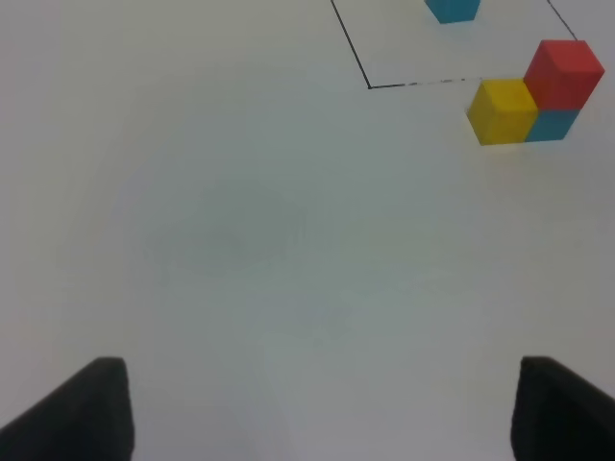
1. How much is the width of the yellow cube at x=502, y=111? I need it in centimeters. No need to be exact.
Just about 6 cm.
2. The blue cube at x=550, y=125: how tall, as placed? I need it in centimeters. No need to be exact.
Its top is 3 cm up.
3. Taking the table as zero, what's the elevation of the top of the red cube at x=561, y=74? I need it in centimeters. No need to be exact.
It reaches 7 cm.
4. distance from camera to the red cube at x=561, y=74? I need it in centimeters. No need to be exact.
Approximately 45 cm.
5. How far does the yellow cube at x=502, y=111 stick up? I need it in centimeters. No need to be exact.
I'd say 4 cm.
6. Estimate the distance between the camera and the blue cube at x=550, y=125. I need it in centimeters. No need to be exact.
Its depth is about 50 cm.
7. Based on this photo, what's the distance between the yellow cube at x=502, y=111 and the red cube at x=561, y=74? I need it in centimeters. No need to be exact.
It's about 5 cm.
